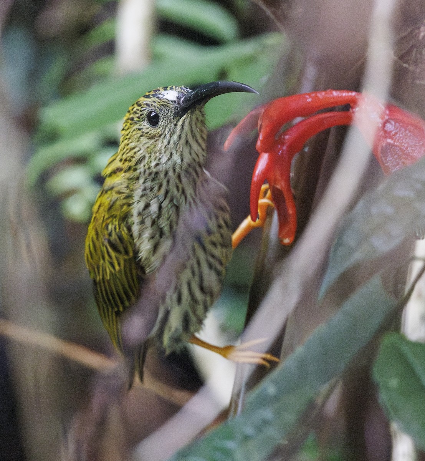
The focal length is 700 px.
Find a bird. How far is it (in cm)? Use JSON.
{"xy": [163, 226], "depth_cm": 29.9}
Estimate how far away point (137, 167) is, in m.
0.300
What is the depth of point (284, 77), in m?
0.296
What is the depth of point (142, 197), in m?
0.299
